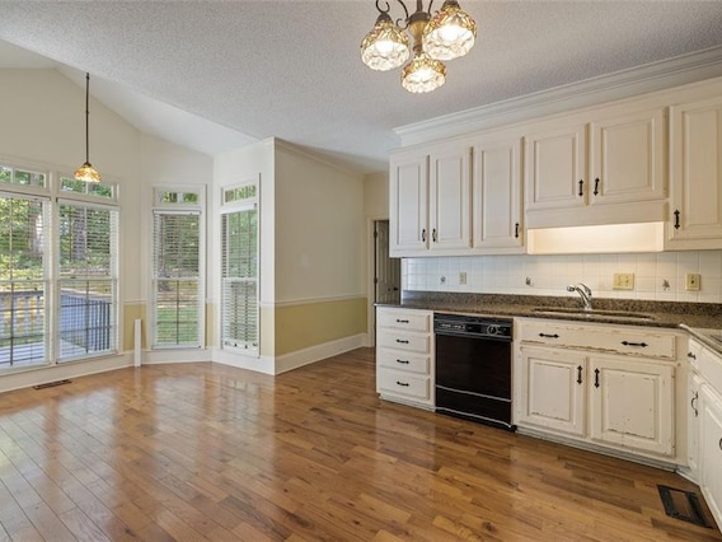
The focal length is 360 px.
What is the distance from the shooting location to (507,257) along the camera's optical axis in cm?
337

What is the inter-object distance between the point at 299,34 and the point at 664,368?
123 inches

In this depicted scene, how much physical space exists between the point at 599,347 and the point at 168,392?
3.99 m

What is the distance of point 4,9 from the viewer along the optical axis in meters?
2.14

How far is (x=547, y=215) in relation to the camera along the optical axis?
9.44 feet

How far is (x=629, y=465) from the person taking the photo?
233 cm

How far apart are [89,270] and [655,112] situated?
5.95 meters

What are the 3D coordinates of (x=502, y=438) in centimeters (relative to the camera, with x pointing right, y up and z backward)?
(108, -127, -272)

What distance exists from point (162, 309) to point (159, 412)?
7.01 ft

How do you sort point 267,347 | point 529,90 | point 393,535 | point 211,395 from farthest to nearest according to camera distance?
point 267,347 > point 211,395 > point 529,90 > point 393,535

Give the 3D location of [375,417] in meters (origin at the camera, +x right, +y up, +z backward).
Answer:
(0.13, -1.28, -3.14)

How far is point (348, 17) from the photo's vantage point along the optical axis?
217 cm

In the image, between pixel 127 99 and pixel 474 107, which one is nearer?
pixel 474 107

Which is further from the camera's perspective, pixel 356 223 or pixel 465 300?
pixel 356 223

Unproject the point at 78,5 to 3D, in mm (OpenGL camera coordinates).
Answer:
(-1637, 1534, -2099)

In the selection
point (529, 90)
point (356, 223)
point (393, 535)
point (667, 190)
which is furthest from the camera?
point (356, 223)

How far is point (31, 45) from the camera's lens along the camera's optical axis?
250cm

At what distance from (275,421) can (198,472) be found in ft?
2.71

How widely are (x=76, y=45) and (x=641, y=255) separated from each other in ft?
14.4

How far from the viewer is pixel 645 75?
8.95 ft

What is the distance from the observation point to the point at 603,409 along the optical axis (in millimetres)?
2412

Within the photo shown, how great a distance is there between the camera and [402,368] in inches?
133

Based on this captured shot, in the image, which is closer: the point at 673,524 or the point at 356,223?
the point at 673,524
